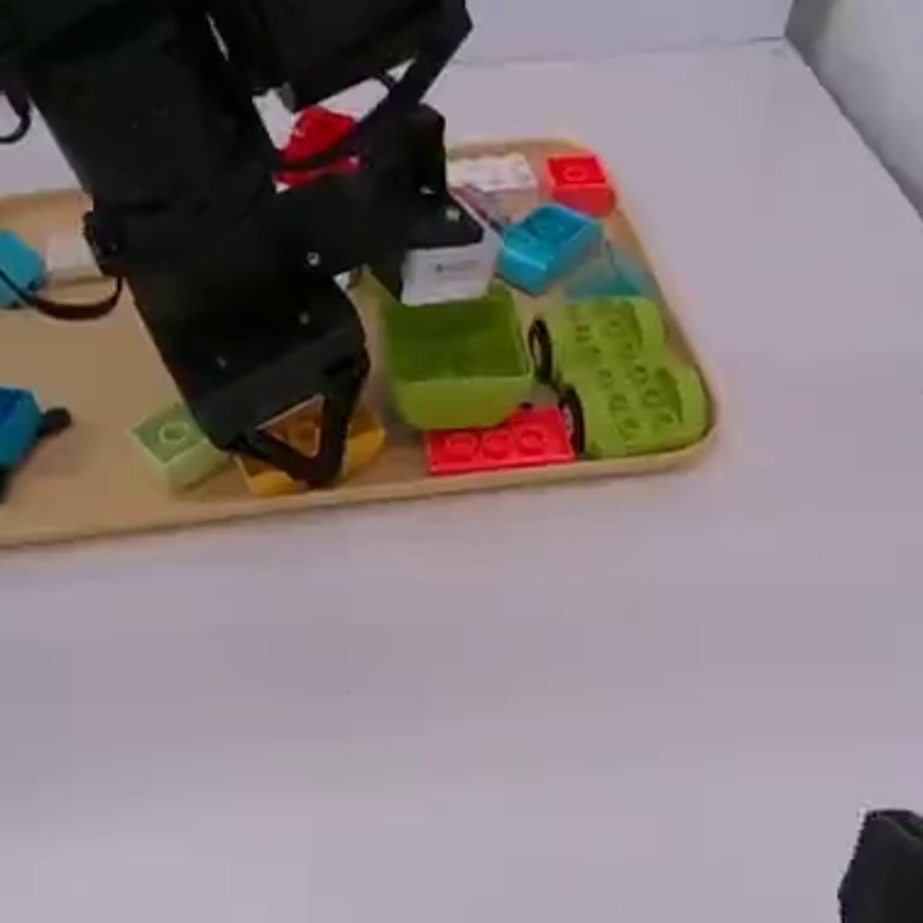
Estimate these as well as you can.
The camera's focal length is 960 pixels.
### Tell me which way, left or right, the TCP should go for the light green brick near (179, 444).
left

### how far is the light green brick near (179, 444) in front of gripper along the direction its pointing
321 mm

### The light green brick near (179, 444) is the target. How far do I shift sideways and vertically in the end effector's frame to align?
left by 94 mm / down by 81 mm

